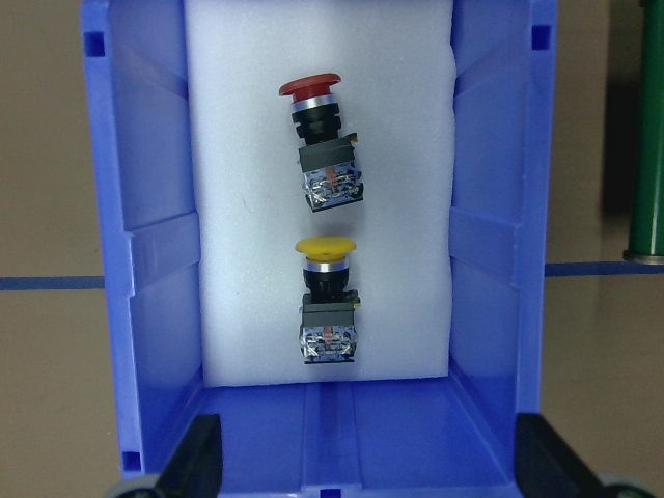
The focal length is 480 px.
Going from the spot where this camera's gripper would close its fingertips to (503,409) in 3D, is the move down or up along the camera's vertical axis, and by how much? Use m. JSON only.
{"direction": "down", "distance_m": 0.023}

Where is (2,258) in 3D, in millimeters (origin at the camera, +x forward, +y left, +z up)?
(350, 242, -6)

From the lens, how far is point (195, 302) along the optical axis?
1.033ft

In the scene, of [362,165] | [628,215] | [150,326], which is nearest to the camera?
[150,326]

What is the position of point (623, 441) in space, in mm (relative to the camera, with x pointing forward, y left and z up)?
(387, -233, -154)

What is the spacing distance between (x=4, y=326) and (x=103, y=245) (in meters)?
0.209

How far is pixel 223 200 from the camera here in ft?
1.042

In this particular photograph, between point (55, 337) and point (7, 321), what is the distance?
0.120 ft

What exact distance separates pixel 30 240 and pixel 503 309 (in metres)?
0.326

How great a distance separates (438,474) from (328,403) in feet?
0.298

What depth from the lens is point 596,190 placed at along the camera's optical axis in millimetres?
354

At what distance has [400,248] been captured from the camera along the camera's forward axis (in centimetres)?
32.6

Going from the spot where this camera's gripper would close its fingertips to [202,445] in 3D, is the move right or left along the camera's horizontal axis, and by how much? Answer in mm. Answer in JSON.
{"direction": "left", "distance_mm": 47}

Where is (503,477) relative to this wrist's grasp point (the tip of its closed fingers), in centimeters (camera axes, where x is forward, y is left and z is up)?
(8.0, -7.2, -5.6)

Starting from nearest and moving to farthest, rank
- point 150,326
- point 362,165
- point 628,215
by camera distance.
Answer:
point 150,326 < point 362,165 < point 628,215

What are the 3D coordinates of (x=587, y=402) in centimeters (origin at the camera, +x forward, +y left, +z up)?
(38.1, -20.1, -12.0)

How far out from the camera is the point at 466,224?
290 millimetres

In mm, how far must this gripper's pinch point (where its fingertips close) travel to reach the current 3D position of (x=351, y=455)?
113

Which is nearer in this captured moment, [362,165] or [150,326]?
[150,326]

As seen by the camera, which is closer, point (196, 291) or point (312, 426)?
point (312, 426)

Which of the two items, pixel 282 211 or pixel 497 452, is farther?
pixel 282 211

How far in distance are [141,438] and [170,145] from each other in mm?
158

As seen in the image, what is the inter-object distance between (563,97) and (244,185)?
0.234 metres

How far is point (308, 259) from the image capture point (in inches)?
11.82

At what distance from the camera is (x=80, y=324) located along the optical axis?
1.173ft

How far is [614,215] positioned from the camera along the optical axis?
357 mm

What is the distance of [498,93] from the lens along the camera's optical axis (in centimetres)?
24.1
